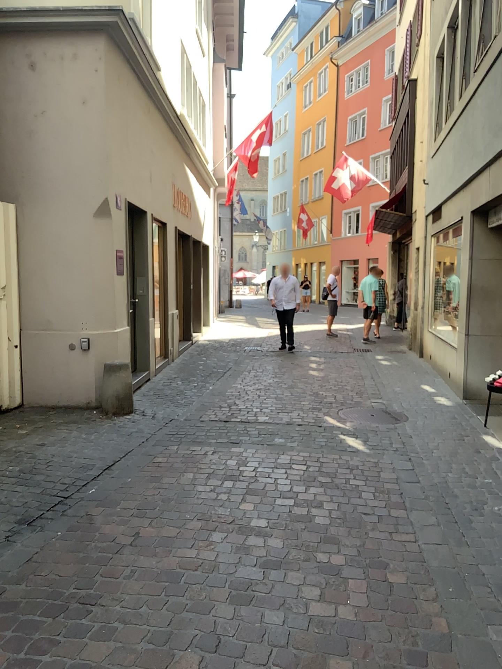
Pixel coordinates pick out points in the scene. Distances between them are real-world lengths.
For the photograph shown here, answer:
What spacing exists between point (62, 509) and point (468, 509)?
8.23 feet

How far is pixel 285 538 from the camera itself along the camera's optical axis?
3049mm

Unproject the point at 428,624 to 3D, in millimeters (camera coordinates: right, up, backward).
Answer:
(733, -1213, -2330)

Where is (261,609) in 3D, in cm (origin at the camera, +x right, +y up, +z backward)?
(4, -118, -239)

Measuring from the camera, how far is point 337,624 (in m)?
2.30

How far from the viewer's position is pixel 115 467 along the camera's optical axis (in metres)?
4.17

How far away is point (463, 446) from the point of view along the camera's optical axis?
4.78m

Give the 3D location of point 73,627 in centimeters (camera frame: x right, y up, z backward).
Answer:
(-72, -118, -226)

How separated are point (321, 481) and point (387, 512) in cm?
62

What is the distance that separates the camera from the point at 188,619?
90.7 inches

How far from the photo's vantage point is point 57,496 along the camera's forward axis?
363 cm

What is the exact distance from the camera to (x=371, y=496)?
12.1ft

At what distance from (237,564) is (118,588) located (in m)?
0.58

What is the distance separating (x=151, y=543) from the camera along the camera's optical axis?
2967 millimetres

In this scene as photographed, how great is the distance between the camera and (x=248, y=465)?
4.27 metres
